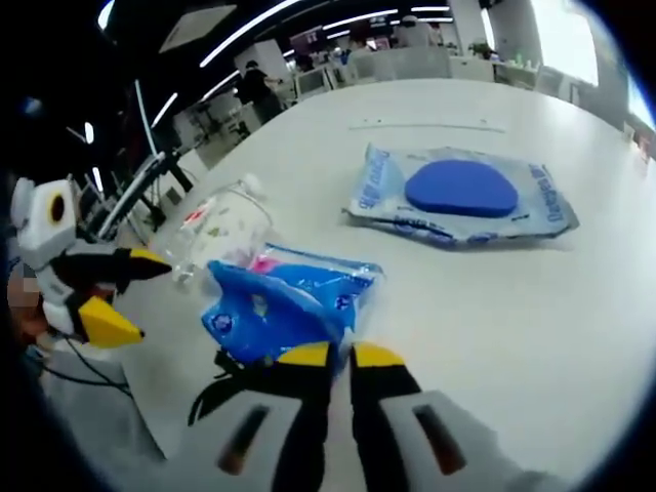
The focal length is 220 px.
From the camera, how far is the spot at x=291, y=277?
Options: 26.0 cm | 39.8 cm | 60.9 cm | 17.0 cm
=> 17.0 cm
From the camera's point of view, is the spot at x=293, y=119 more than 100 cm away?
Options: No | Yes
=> No
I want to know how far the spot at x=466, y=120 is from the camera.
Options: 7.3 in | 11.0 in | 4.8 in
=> 11.0 in
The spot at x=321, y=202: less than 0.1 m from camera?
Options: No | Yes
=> No
